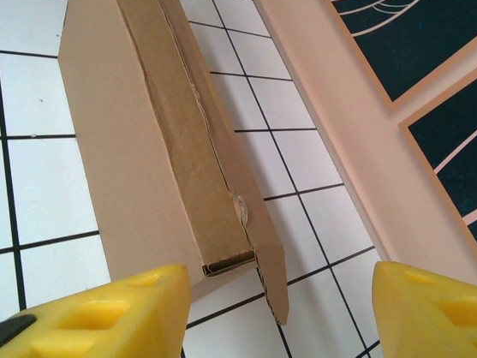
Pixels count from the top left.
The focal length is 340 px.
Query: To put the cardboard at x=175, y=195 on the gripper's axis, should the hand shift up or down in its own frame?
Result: Down
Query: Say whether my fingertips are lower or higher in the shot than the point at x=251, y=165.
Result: Lower
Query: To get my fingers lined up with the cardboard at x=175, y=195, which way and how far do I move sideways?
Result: Left by 5.3 centimetres
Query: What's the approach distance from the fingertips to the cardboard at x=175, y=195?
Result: 8.0 centimetres
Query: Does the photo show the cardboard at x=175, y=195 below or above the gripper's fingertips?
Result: Above
